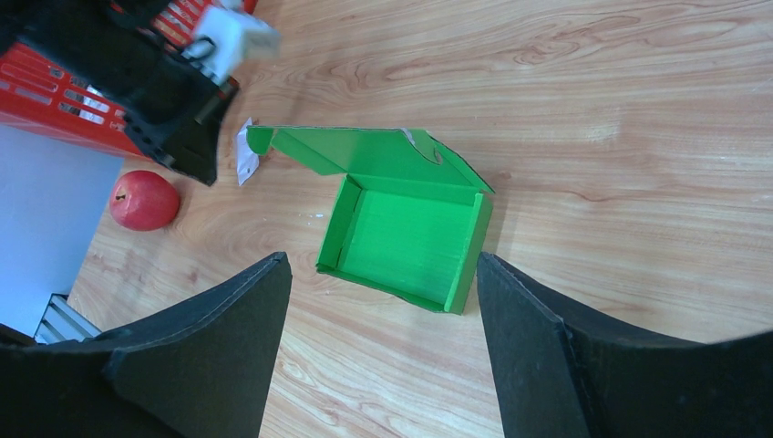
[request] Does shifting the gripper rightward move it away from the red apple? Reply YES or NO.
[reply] YES.
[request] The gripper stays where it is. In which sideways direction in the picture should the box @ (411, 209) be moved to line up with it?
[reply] Left.
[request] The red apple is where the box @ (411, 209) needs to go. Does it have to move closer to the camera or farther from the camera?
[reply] Farther.
